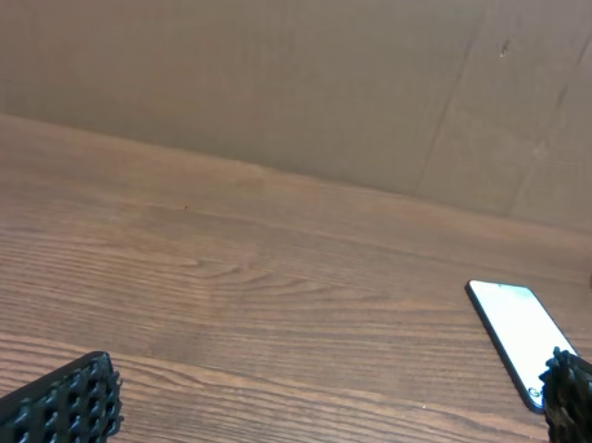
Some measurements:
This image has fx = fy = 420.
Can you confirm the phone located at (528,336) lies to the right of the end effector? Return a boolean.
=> true
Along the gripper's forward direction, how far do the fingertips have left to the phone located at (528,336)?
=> 23.1 cm
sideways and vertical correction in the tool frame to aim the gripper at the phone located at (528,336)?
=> right 19.1 cm / down 18.6 cm
